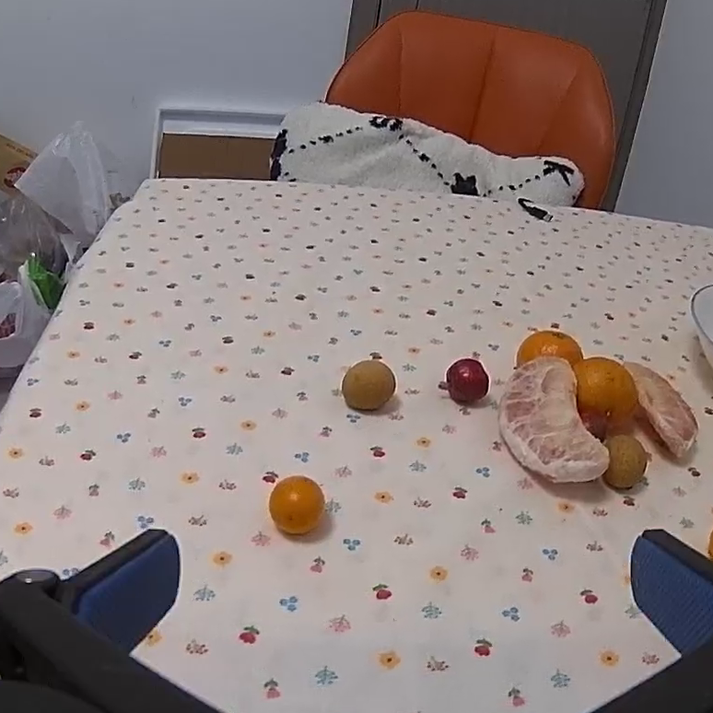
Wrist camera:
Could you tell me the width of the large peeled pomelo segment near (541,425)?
That'd be about 4.0 cm.
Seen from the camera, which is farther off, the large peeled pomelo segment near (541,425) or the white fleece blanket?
The more distant is the white fleece blanket.
